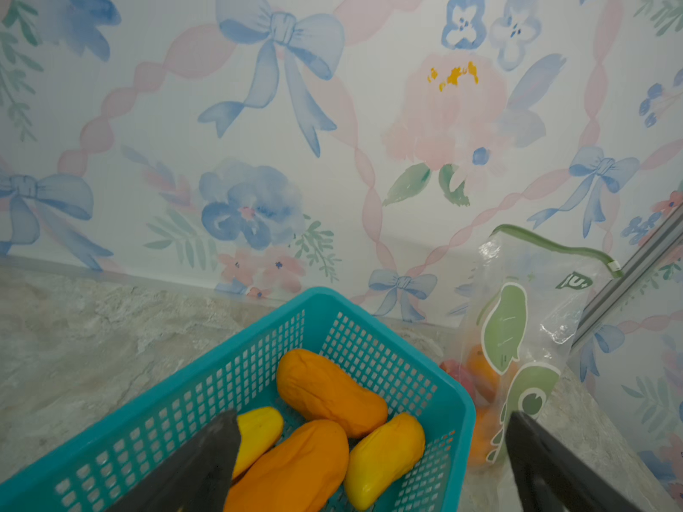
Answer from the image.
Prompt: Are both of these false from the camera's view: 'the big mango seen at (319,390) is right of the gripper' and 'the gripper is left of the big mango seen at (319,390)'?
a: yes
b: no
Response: a

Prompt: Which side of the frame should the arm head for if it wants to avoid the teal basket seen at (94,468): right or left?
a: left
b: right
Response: b

